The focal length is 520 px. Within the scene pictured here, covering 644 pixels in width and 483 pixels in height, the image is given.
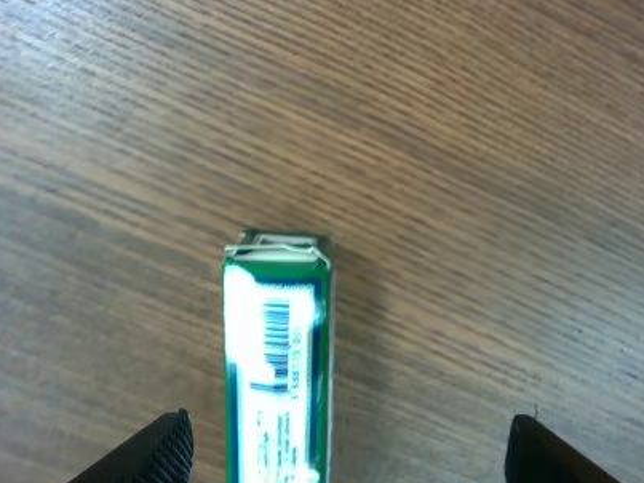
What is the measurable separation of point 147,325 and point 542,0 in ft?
0.47

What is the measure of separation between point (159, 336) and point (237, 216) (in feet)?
0.14

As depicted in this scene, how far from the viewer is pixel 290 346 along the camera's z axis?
4.64 inches

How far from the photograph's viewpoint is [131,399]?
0.522 ft

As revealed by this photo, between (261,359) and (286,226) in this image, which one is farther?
(286,226)

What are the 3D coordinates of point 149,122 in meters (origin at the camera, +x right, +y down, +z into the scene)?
(-0.047, -0.033, 0.145)

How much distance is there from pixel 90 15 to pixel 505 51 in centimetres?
11.2

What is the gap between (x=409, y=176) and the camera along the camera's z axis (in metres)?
0.15

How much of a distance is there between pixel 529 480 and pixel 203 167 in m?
0.11

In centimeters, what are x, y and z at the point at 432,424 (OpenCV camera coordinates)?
(3.5, 5.8, 16.2)

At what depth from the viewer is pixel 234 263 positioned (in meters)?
0.12

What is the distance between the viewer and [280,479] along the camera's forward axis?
4.90 inches

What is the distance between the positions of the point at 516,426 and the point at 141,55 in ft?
0.42

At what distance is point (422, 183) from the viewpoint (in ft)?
0.49

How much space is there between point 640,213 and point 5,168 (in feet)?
0.60

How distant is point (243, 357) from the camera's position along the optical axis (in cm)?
11.9

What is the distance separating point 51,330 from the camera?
0.15 m

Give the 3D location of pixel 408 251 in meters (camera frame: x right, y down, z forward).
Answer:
(0.025, 0.003, 0.152)

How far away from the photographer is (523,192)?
14.9 centimetres

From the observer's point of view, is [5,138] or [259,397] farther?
[5,138]

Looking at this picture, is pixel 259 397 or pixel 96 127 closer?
pixel 259 397
